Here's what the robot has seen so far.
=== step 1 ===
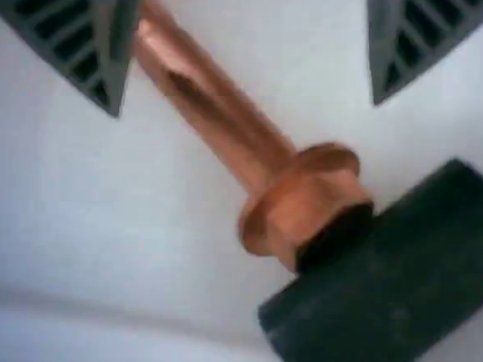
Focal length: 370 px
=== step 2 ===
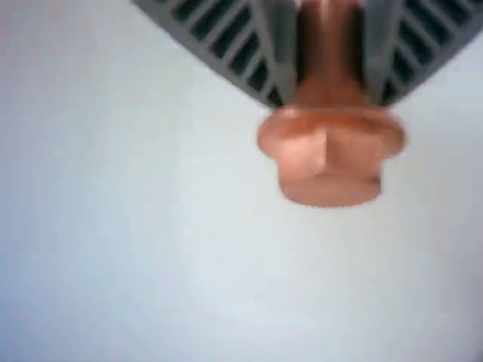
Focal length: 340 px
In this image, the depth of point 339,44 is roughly 75 mm.
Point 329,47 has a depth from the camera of 75 mm.
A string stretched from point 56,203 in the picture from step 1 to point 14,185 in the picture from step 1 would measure 16 mm.
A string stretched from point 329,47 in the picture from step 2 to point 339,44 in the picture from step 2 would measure 2 mm.
